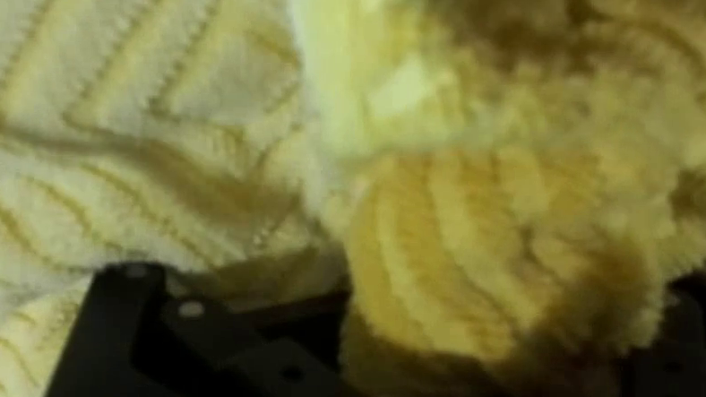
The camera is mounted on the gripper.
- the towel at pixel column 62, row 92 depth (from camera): 10.9 cm
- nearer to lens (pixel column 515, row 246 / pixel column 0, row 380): pixel column 515, row 246
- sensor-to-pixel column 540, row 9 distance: 9.8 cm
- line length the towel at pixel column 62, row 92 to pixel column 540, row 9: 7.8 cm
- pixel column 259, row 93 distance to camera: 11.2 cm
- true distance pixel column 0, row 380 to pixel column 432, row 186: 9.1 cm
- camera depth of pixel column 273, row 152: 11.7 cm
